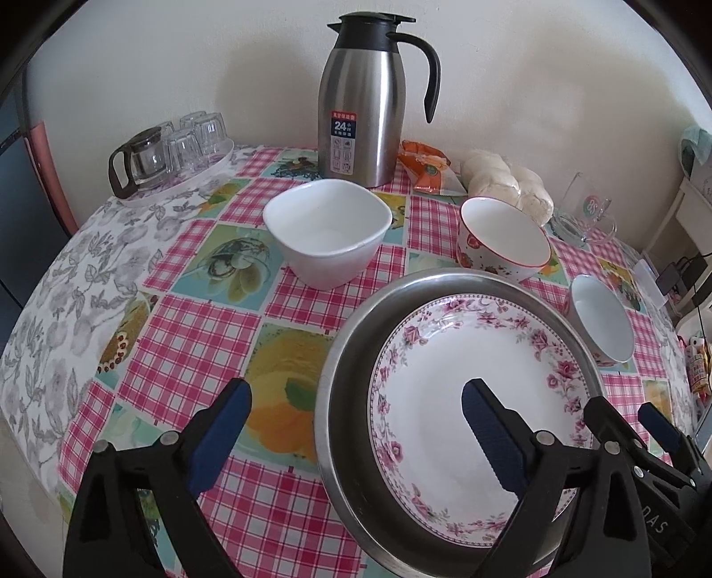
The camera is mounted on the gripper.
Is the camera closer to point x=201, y=338 than to point x=309, y=444? (Y/N) -> N.
I want to know how far point x=206, y=403 is from the camera. Reply in plain English. -> That's 19.0 centimeters.
Which one is more distant from the lens: point x=242, y=159 or point x=208, y=459? Reply in plain English. -> I'd go with point x=242, y=159.
In this picture, how far from the camera is point x=266, y=408? Reply in plain English. -> Its depth is about 19.4 centimeters.
